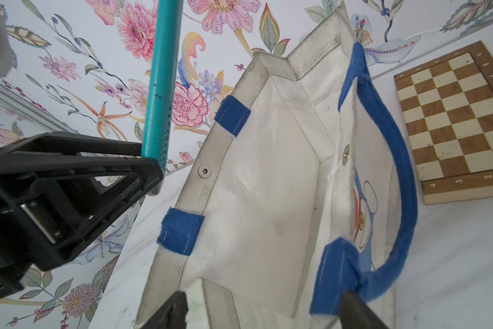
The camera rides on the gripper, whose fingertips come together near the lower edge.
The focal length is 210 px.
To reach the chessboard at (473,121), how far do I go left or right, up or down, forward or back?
11.0 inches right, then 1.2 inches up, then 9.0 inches forward

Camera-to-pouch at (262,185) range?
11.3 inches

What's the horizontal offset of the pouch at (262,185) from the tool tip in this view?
0.1 inches left

